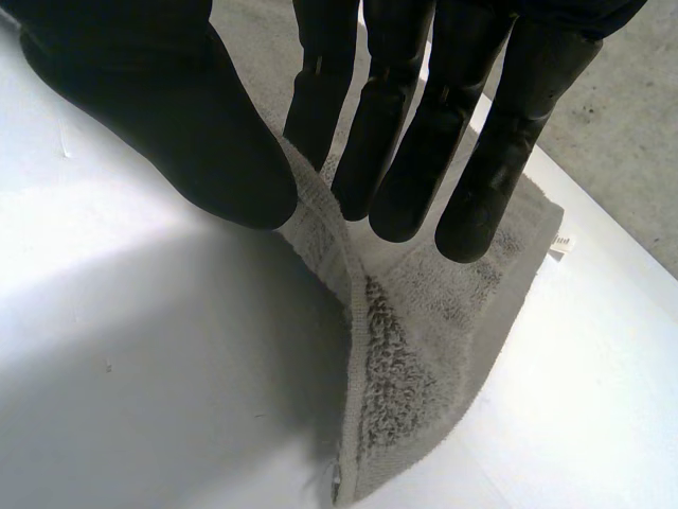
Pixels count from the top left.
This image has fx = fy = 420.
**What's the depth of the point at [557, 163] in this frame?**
0.61m

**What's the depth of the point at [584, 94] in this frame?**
0.56m

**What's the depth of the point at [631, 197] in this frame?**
0.56m

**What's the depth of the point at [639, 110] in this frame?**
0.53m

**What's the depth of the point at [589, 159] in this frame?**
0.58m

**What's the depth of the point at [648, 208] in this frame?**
0.55m

